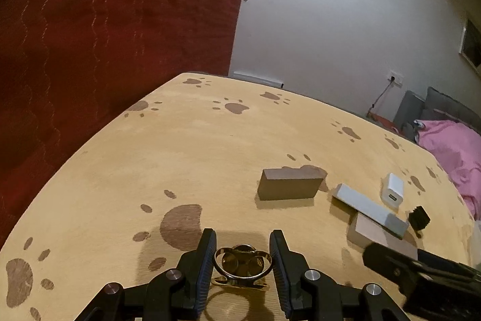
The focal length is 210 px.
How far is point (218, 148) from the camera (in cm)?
23.4
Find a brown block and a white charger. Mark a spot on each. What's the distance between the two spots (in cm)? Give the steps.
Brown block: at (285, 182), depth ≈ 18.0 cm
White charger: at (392, 187), depth ≈ 21.7 cm
Difference across the image ≈ 15.5 cm
Depth difference = 21.7 − 18.0 = 3.7 cm
Distance = √(difference across the image² + depth difference²) = √(15.5² + 3.7²) = 15.9 cm
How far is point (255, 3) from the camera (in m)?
1.126
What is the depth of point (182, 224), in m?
0.155
